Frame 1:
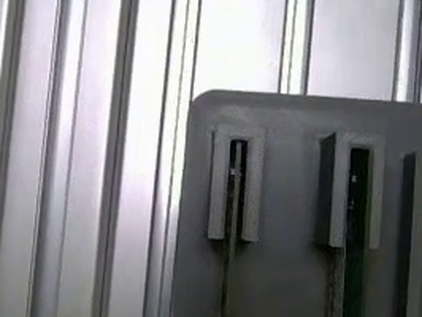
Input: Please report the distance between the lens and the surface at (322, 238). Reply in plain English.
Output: The camera is 19.6 centimetres from the surface at (322, 238).
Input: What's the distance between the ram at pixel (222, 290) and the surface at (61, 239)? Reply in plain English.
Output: It's about 6.2 centimetres.
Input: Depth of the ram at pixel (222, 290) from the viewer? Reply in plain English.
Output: It's about 19.1 centimetres away.
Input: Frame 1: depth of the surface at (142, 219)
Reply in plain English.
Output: That's 21.5 centimetres.
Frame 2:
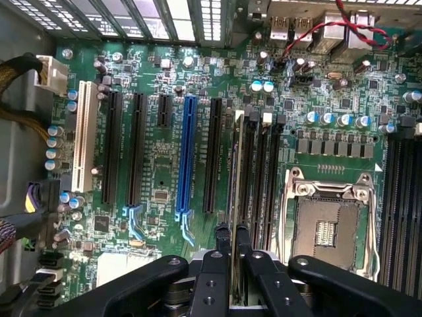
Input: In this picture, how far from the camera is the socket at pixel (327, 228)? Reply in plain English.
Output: Approximately 20.6 centimetres.
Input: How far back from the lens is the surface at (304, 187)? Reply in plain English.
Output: The camera is 20.2 centimetres from the surface at (304, 187).
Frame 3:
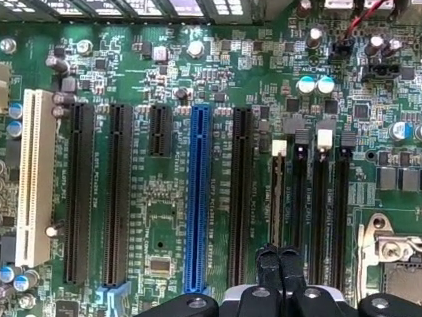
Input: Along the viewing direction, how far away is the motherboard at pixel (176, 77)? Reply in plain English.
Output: The motherboard at pixel (176, 77) sits about 20.1 centimetres away.
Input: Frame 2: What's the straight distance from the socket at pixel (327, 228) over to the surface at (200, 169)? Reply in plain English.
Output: I get 11.2 centimetres.
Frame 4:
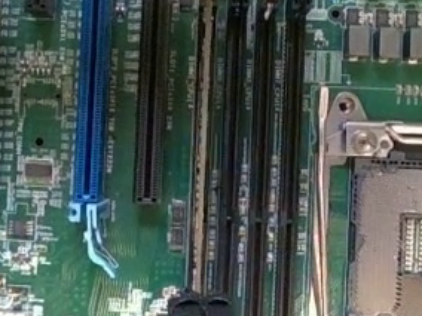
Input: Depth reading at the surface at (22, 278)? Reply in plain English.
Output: It's about 20.2 centimetres away.
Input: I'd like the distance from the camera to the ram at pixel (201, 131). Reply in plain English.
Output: That's 20.4 centimetres.
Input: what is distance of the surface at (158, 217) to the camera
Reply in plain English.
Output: Close to 20.5 centimetres.
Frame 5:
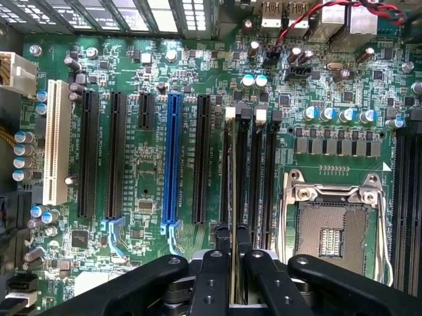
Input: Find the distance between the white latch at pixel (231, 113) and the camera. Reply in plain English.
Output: Somewhere near 17.1 centimetres.
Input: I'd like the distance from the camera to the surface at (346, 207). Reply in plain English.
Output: Close to 18.4 centimetres.
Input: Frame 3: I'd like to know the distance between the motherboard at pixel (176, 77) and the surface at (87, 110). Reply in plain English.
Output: approx 4.7 centimetres
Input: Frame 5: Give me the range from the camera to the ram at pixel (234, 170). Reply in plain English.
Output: Around 18.3 centimetres.
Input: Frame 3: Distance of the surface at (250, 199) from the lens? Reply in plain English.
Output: Approximately 19.0 centimetres.
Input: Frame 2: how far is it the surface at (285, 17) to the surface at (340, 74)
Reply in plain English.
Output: Roughly 6.2 centimetres in a straight line.
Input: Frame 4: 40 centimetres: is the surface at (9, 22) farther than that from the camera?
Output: no
